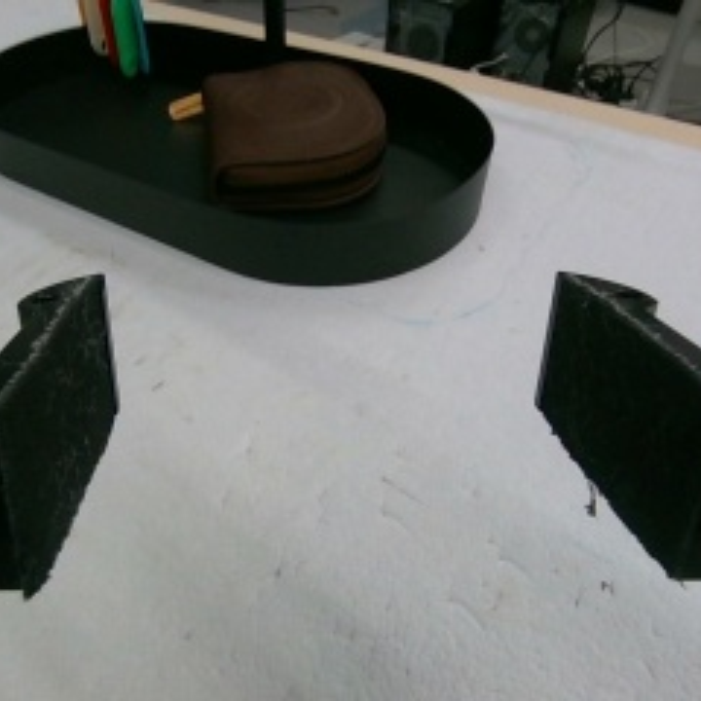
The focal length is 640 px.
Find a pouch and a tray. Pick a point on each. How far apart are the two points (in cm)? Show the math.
Pouch: pixel (293, 135), depth ≈ 28.8 cm
Tray: pixel (357, 243), depth ≈ 24.2 cm
Offset in the image plane ≈ 6.1 cm
Depth offset = 28.8 − 24.2 = 4.6 cm
Distance = √(offset in the image plane² + depth offset²) = √(6.1² + 4.6²) = 7.6 cm
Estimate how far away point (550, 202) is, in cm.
29.4
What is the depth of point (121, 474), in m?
0.196
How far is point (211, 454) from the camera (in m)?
0.200
